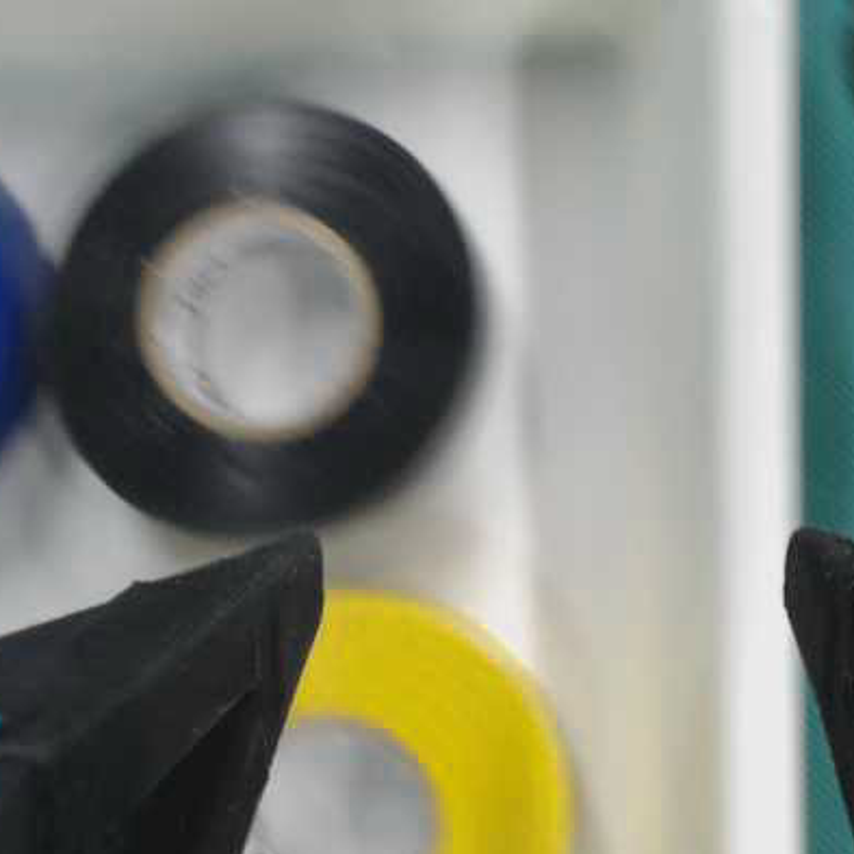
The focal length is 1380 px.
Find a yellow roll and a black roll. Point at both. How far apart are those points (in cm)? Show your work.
Yellow roll: pixel (402, 792), depth ≈ 22.9 cm
Black roll: pixel (263, 315), depth ≈ 23.2 cm
Offset in the image plane ≈ 8.3 cm
Depth offset = 23.2 - 22.9 = 0.3 cm
Straight-line distance = √(offset in the image plane² + depth offset²) = √(8.3² + 0.3²) = 8.3 cm
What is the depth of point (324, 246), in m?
0.211
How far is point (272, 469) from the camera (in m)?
0.209
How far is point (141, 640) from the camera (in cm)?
11.8
